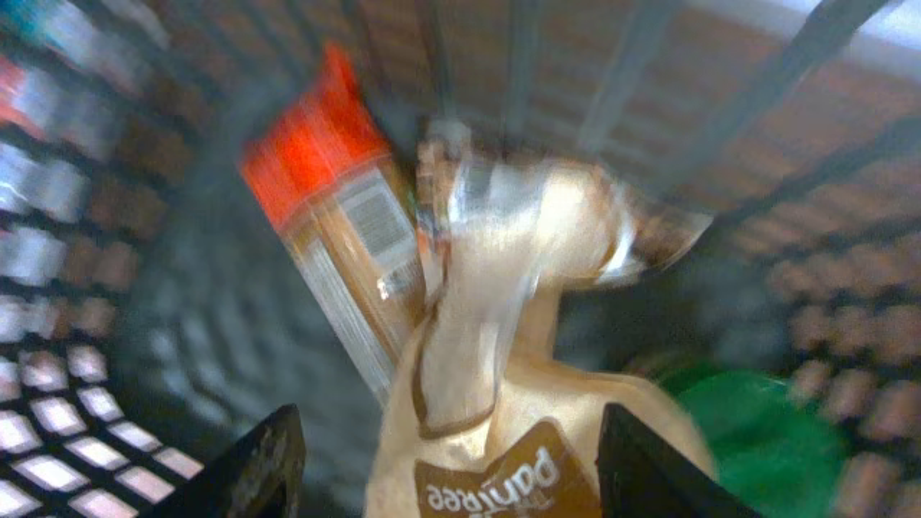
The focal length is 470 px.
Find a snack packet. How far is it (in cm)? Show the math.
Position in the image: (331, 189)
Opposite edges: (292, 255), (408, 200)
Size in the image = √((408 - 292)² + (255 - 200)²) = 128 px
Actual size ≈ 6.9 cm
Depth = focal length × actual size / size in the image = 470 × 6.9 / 128 = 25.3 cm
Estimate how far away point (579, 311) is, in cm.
26.2
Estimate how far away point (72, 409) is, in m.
0.247
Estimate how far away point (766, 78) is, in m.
0.136
